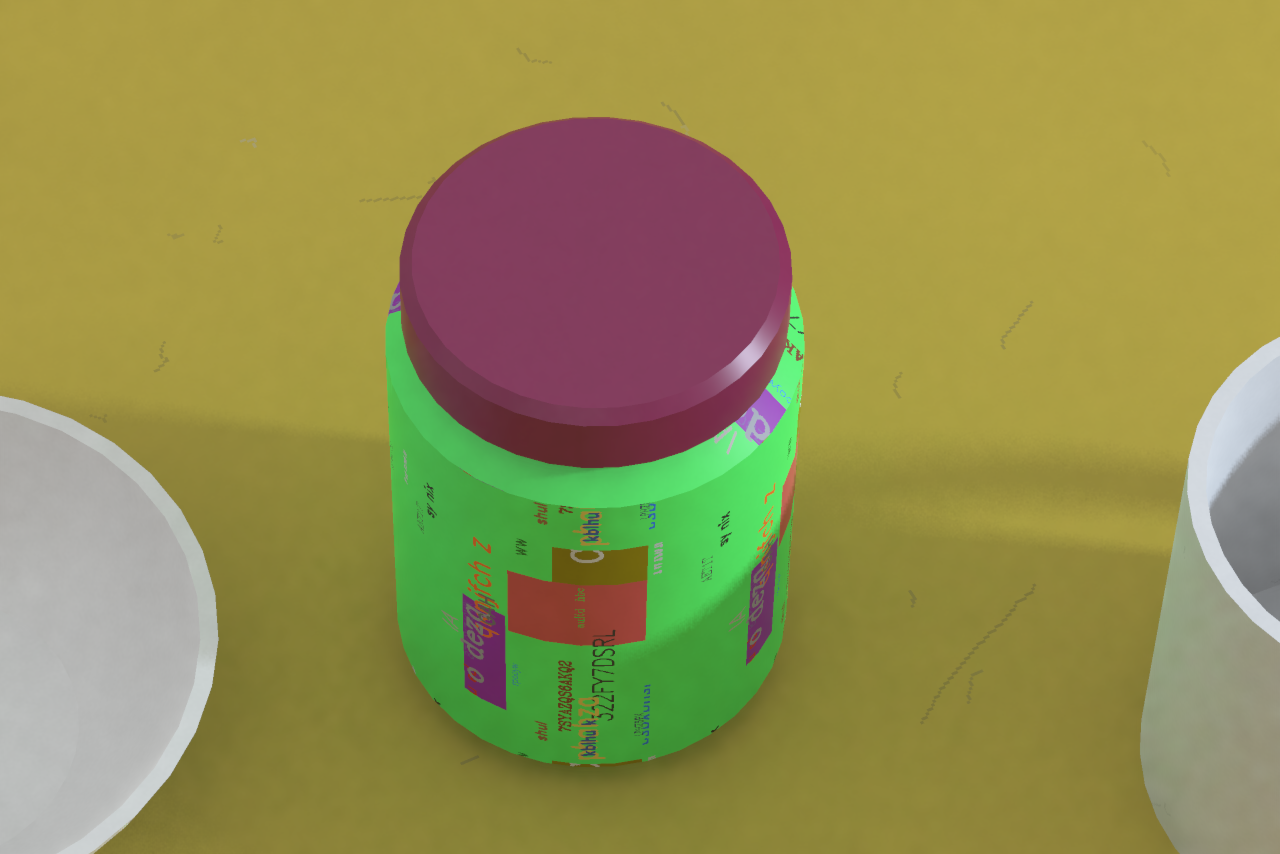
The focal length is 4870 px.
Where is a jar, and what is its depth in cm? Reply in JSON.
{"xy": [593, 440], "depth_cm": 75.2}
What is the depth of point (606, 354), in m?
0.75
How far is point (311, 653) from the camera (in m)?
0.84
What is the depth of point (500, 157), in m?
0.78
